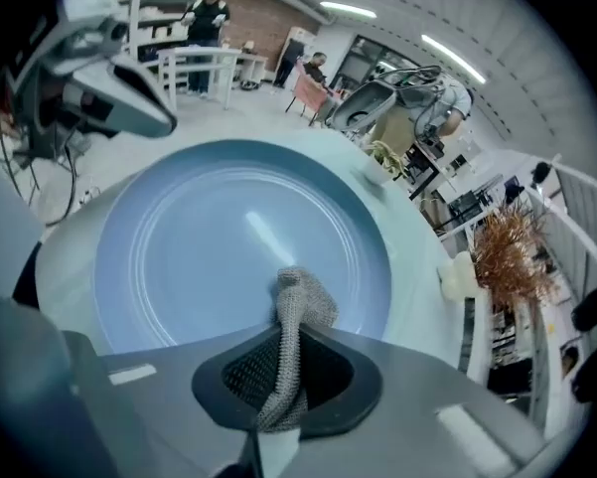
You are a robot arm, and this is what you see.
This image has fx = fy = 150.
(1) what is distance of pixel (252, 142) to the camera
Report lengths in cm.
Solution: 15.1 cm
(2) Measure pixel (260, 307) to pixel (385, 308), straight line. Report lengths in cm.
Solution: 11.3 cm
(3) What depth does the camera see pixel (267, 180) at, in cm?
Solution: 17.0 cm
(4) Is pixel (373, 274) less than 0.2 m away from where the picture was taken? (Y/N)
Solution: Y
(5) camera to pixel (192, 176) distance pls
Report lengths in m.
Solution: 0.124 m
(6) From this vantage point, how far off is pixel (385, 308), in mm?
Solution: 122 mm
